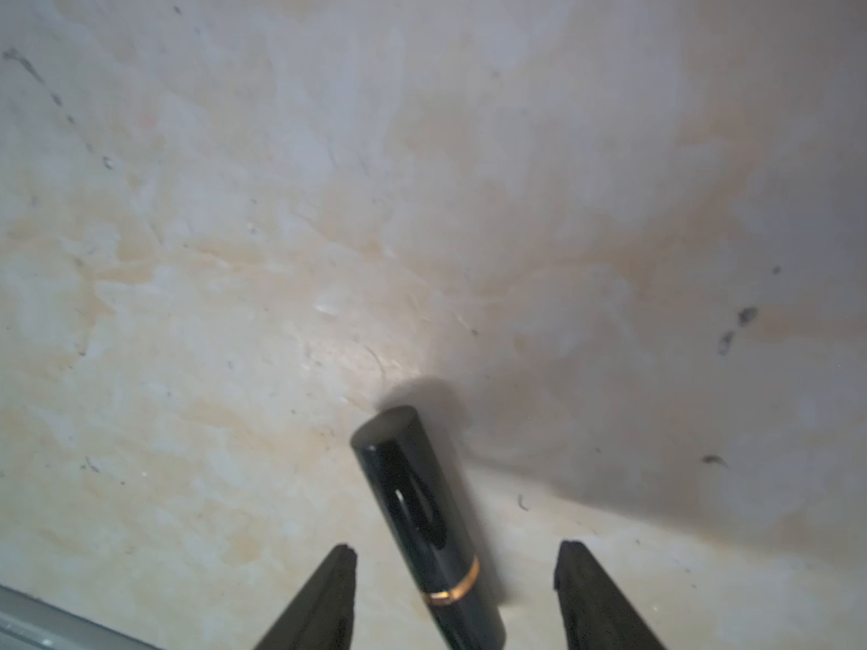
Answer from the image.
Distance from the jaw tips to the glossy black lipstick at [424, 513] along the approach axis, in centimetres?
0.6
